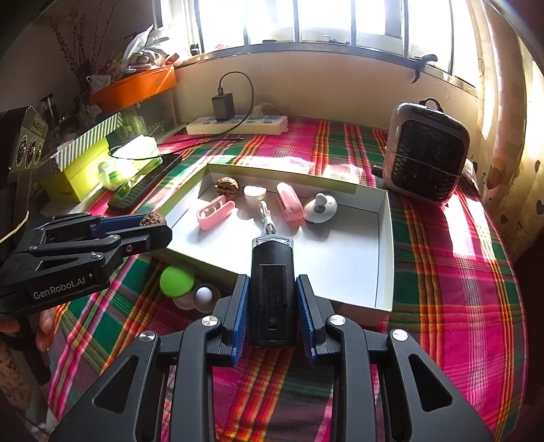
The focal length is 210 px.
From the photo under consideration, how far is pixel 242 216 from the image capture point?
0.810ft

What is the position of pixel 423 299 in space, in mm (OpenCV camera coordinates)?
(149, 69, 155)

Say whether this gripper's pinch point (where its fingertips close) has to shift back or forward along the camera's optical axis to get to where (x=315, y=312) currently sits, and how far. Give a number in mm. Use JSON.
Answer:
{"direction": "back", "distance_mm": 46}

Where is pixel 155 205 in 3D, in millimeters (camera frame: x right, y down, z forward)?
(-172, -33, 281)

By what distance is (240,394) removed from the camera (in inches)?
4.66

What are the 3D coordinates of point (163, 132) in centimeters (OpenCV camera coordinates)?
(-32.5, -29.1, 52.9)

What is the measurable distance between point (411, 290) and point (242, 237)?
0.185 meters

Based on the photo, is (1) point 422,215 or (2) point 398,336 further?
(1) point 422,215

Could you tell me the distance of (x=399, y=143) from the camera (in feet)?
0.704

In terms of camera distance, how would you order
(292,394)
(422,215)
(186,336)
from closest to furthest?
(186,336) < (292,394) < (422,215)

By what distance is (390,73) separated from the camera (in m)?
0.341

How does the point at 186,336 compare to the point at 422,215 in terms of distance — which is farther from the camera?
the point at 422,215

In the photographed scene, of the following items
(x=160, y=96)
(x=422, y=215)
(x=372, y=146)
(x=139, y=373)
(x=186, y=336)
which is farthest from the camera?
(x=160, y=96)

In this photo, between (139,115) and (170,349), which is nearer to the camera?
(170,349)

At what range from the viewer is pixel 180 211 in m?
0.248

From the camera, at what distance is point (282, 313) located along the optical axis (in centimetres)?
10.0

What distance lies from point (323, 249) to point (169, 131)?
22.81 inches

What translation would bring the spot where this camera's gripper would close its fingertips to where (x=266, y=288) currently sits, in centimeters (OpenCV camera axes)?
(-0.3, -0.5, -2.3)

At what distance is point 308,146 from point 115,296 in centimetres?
39.3

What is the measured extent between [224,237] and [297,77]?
461 mm

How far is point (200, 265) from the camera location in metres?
0.166

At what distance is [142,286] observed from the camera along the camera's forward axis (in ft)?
0.615

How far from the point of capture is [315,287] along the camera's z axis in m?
0.178

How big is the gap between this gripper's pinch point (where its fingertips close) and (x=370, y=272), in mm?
108

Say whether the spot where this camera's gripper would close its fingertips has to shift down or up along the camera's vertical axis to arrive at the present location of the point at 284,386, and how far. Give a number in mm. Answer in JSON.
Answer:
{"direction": "down", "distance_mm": 80}

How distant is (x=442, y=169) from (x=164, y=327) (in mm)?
359

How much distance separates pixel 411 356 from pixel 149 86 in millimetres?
636
